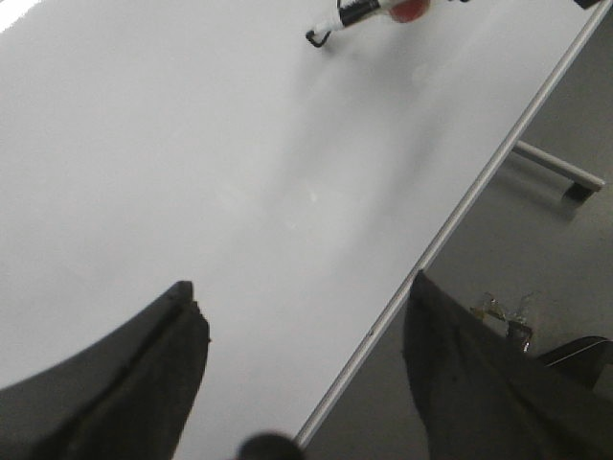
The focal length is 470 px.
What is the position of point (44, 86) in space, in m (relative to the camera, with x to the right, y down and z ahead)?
(-0.158, -0.073, 0.285)

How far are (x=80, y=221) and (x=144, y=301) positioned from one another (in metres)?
0.065

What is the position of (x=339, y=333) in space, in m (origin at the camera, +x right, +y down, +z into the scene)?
(0.029, 0.112, 0.425)

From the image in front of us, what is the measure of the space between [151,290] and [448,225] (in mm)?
302

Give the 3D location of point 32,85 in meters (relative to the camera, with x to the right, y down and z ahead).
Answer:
(-0.164, -0.073, 0.282)

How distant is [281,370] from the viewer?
0.391 m

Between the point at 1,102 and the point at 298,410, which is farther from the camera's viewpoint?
the point at 298,410

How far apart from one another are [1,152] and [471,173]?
40.5cm

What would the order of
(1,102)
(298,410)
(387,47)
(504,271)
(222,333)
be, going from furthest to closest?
(504,271) > (298,410) > (387,47) > (222,333) > (1,102)

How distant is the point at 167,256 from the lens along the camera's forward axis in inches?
12.28

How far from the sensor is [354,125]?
1.245ft

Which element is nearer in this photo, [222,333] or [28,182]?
[28,182]

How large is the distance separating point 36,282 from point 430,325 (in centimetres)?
27.0

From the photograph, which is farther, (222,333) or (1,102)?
(222,333)

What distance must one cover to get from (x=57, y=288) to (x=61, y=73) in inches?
5.21

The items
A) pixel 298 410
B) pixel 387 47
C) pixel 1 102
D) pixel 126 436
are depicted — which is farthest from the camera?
pixel 298 410

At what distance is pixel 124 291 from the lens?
303 mm

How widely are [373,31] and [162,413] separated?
340mm

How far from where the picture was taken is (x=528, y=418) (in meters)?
0.067

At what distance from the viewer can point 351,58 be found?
0.362 m

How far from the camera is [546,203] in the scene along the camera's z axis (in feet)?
3.844

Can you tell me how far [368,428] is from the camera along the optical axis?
104.2 cm

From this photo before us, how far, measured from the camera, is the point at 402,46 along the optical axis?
389mm
